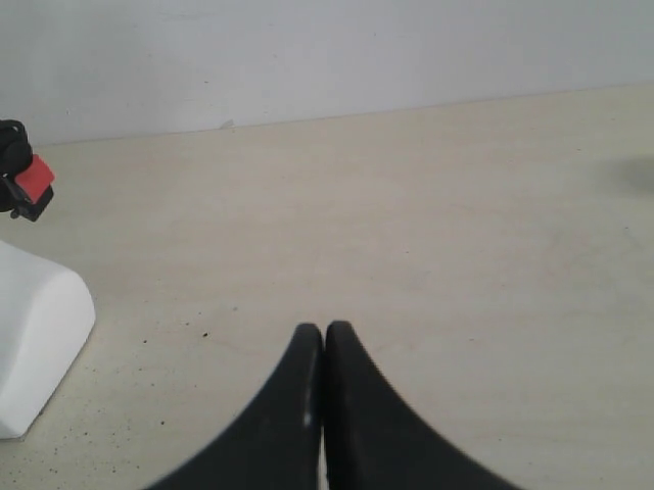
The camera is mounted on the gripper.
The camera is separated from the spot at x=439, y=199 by 0.483 m.
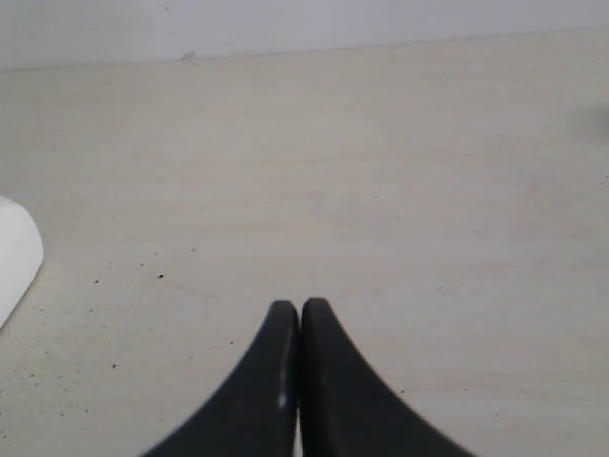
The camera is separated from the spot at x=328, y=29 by 0.623 m.
